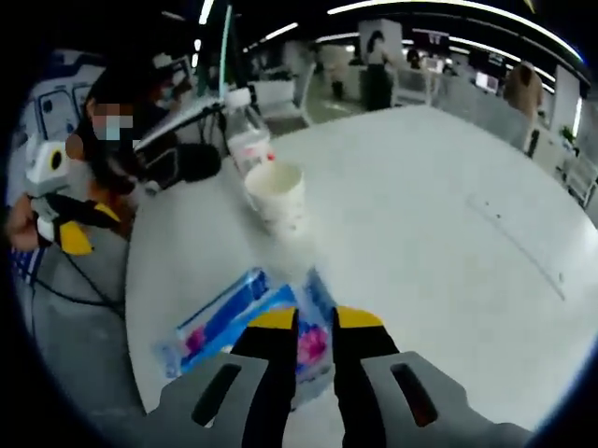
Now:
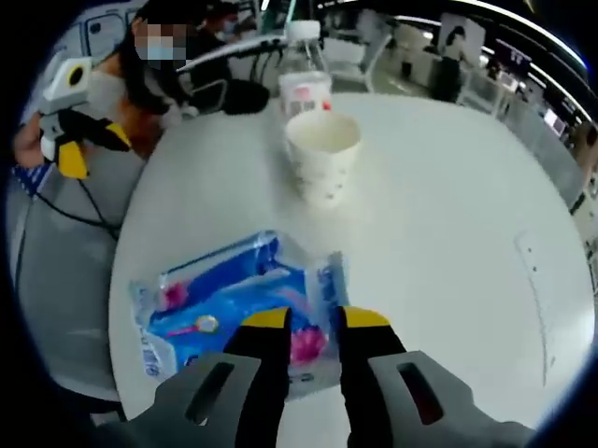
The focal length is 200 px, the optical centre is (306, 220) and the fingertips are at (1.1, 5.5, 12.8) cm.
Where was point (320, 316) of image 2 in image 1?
[316, 319]
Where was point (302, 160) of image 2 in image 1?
[263, 205]
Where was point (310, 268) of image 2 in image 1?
[296, 285]
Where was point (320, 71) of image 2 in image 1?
[258, 129]
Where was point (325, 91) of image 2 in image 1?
[267, 146]
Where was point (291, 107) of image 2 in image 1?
[243, 166]
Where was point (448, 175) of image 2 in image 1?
[392, 176]
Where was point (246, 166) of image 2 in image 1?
[219, 224]
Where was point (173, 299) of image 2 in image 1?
[194, 345]
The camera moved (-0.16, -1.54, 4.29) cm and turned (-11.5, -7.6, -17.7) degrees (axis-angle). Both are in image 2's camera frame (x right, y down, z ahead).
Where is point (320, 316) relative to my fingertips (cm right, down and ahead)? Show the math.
Match in image 1: (316, 319)
Lens distortion: small
Without the rotation = (316, 319) rotated by (11.5, 7.6, 17.7) degrees = (318, 276)
Shift in y = 276 - 316 = -40 px
Pixels from centre = 276 - 220 = 56 px
Depth = (focal length * move down - pixels from centre * move ahead) / shift = (200 * (-1.54) - 56 * 4.29) / (-40) = (-308 - 240.24) / (-40) = -548.24 / (-40) = 13.7 cm
Right of the camera ~ 1.1 cm
Down from the camera ~ 7.2 cm
Offset = (right, down, depth) - fingertips = (1.1, 7.2, 13.7) - (1.1, 5.5, 12.8) = (0.0, 1.7, 0.9) cm
If I closed now, would that point be between the fingertips? maybe
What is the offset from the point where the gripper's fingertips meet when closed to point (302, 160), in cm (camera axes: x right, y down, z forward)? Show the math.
Match in image 1: (263, 205)
Lens distortion: small
Without the rotation = (263, 205) rotated by (11.5, 7.6, 17.7) degrees = (302, 156)
Shift in y = 156 - 160 = -4 px, too small to triangulate
Depth ~ 15.6 cm
Right of the camera ~ -0.3 cm
Down from the camera ~ -4.9 cm
Offset = (right, down, depth) - fingertips = (-0.3, -4.9, 15.6) - (1.1, 5.5, 12.8) = (-1.4, -10.4, 2.8) cm
If I closed now, would that point be between the fingertips? no
